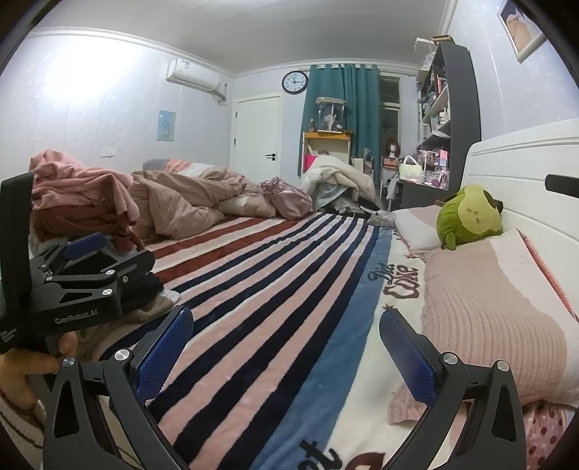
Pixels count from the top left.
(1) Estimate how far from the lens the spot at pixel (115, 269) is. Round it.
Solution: Approximately 14 centimeters
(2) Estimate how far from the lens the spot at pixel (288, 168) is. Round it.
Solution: Approximately 319 centimeters
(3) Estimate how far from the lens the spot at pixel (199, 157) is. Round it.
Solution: Approximately 293 centimeters
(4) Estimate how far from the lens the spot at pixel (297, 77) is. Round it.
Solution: Approximately 268 centimeters
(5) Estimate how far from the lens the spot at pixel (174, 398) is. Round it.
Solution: Approximately 22 centimeters
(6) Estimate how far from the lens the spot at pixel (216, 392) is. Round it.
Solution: Approximately 24 centimeters
